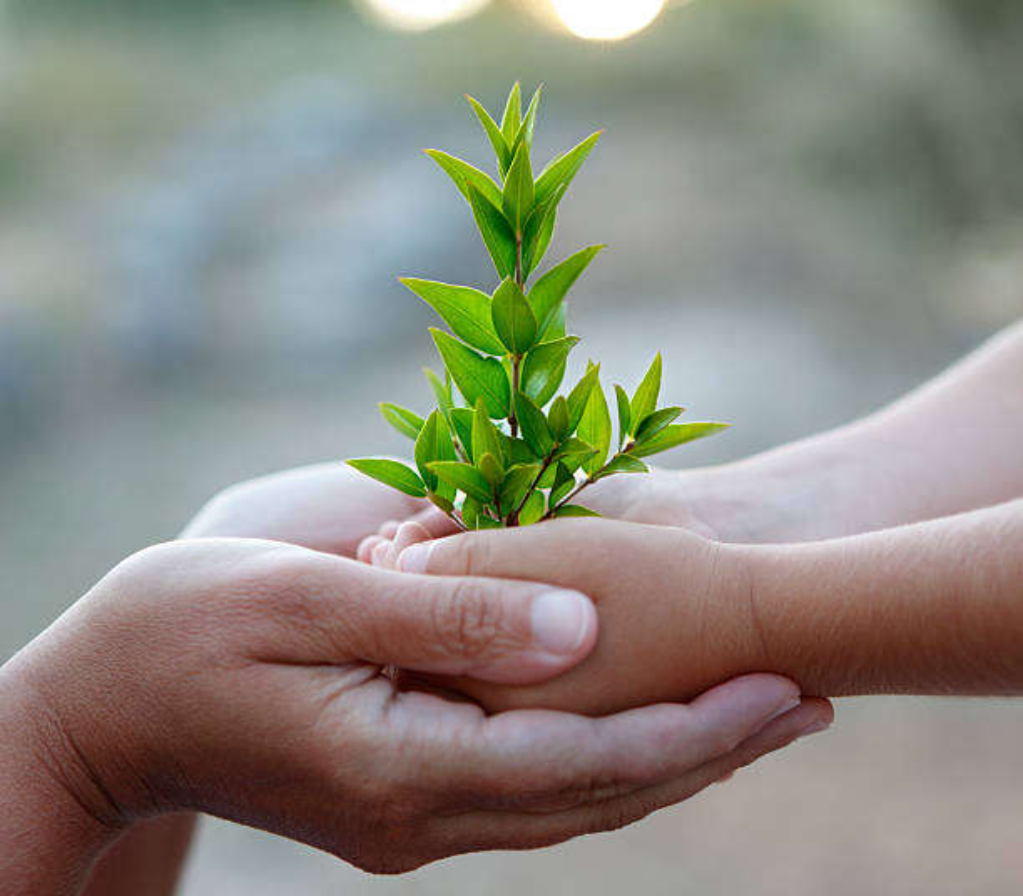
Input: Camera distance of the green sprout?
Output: 0.382 meters.
